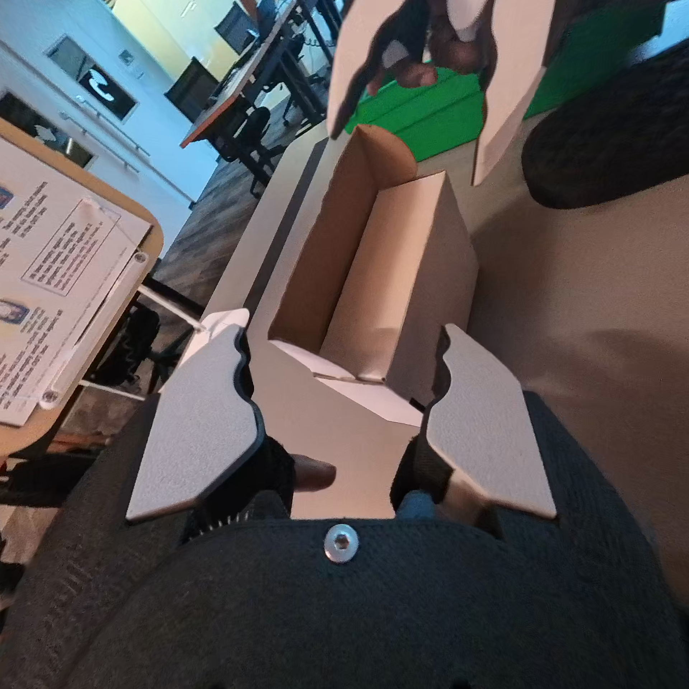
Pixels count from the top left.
Input: Tell me how far into the scene the surface at (558, 672) sits, measured from the camera. Answer in metres.
Output: 0.037
Input: How far do you reckon the surface at (558, 672) is from the surface at (182, 439)? Answer in metres.
Output: 0.078
Input: Pick the nearer of the surface at (540, 575) and the surface at (548, 411).
Output: surface at (540, 575)
Input: Quick one: depth of the surface at (478, 669)? Answer in metres.
Output: 0.037
Input: Say whether the surface at (445, 453) sits closer to the lens than the surface at (59, 243) does. (yes/no)
Output: Yes.
Input: What's the distance to the surface at (182, 439) from the camera position? Answer in metres.
Output: 0.072
Input: Estimate the real-world distance between the surface at (540, 575) and the surface at (478, 669). Answer in metres.
Output: 0.017
